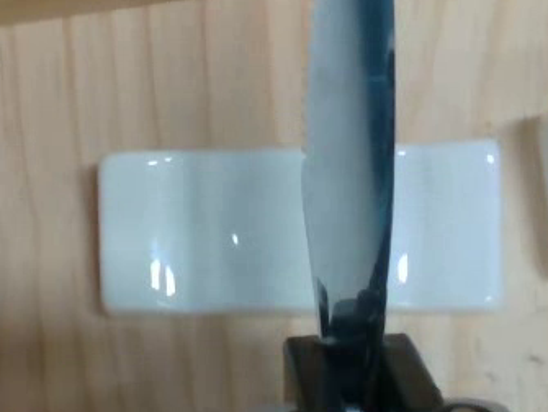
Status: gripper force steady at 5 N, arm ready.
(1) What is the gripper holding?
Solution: a knife
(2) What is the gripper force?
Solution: 5 N
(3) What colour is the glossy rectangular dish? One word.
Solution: White
(4) depth of the spot at x=413, y=85
Answer in cm. Roughly is fine. Use a full sentence.
Solution: The range from the camera to the spot at x=413, y=85 is 28 cm.
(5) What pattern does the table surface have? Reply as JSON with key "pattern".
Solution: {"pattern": "wood grain"}
(6) how far the knife at x=350, y=162 from the spot at x=525, y=286
Answer in cm. Roughly is fine. Use a full sentence.
Solution: Measured in 3D, the distance from the knife at x=350, y=162 to the spot at x=525, y=286 is 10 cm.
(7) between the spot at x=278, y=303 and the knife at x=350, y=162 which is further from camera
Use a full sentence.
Solution: Of the two, the spot at x=278, y=303 and the knife at x=350, y=162, the farther is the spot at x=278, y=303.
(8) In the actual world, the spot at x=413, y=85 is how far from the spot at x=187, y=211, in cm? Roughly is fine. Use a full sentence.
Solution: The 3D distance between the spot at x=413, y=85 and the spot at x=187, y=211 comes to 7 cm.
